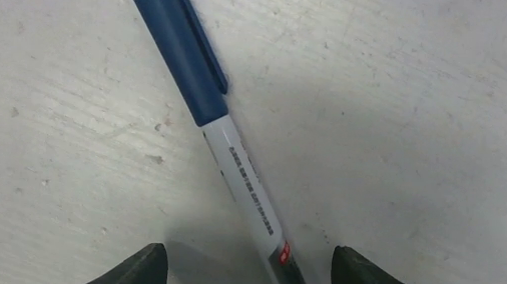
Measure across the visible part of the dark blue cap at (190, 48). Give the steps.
True span ~ 1.5 cm
Edges: (165, 61), (207, 40)
Span in the image = sqrt((207 - 165)**2 + (61 - 40)**2) = 47 px
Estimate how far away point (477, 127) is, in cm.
13.5
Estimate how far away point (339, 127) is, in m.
0.14
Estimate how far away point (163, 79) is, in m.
0.14
